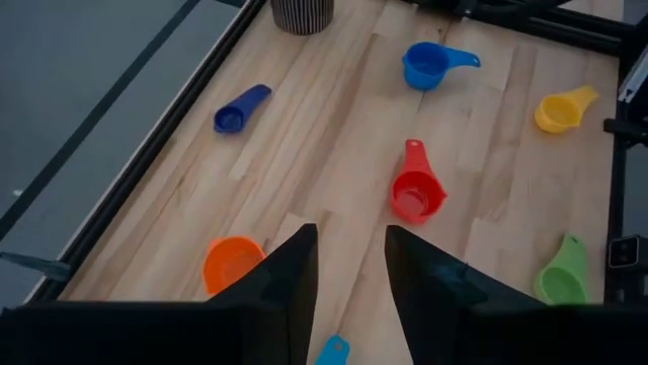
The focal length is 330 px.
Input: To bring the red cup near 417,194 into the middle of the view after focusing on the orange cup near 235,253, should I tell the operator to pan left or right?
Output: right
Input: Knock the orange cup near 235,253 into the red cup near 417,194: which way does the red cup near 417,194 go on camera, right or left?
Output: right
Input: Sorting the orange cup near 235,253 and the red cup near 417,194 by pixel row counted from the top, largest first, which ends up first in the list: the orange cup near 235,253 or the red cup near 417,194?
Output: the orange cup
